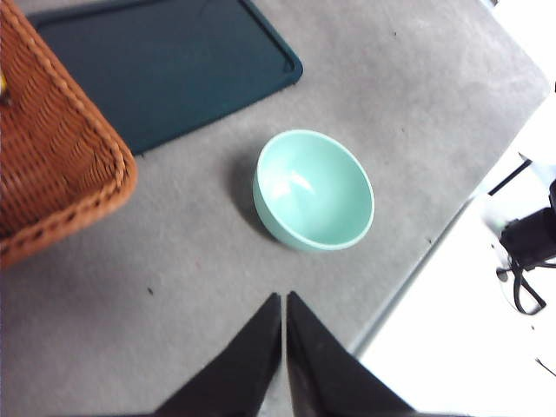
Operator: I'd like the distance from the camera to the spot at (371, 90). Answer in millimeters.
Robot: About 550 mm
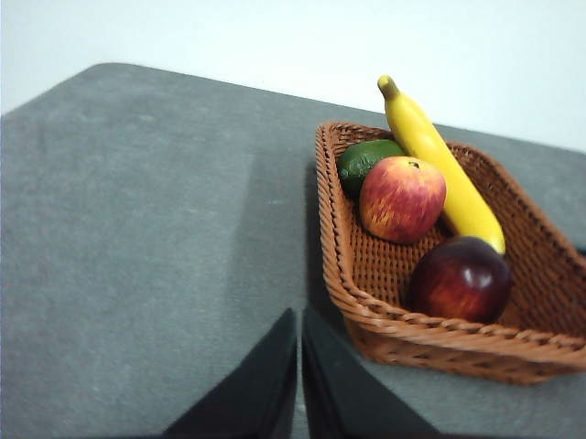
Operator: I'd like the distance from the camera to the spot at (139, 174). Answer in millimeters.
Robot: About 398 mm
